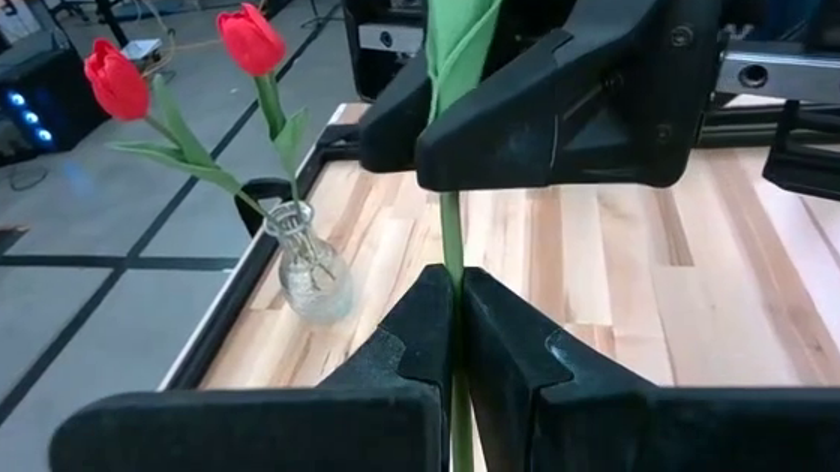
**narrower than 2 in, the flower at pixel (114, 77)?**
yep

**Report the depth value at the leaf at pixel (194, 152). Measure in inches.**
14.1

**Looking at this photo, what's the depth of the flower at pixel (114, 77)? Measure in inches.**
11.5

